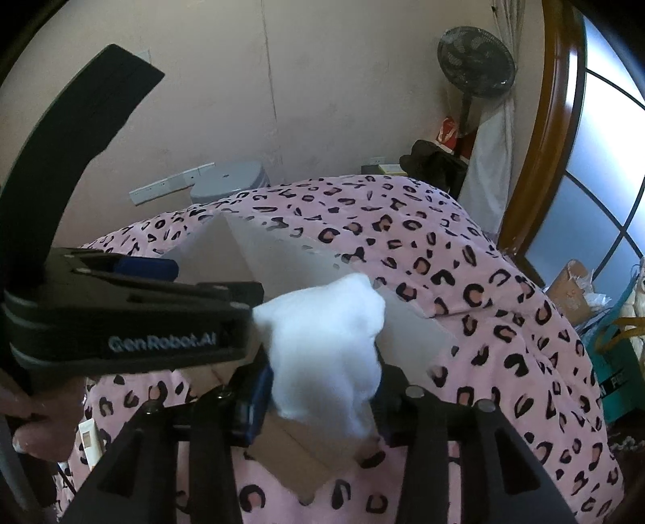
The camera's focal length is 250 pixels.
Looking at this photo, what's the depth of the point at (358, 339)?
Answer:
3.7 inches
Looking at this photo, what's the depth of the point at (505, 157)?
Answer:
30.3 inches
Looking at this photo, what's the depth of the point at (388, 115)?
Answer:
38.9 inches
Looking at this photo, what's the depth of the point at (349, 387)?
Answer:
3.5 inches
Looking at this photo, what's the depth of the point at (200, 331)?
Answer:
2.6 inches
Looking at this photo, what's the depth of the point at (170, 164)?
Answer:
37.5 inches
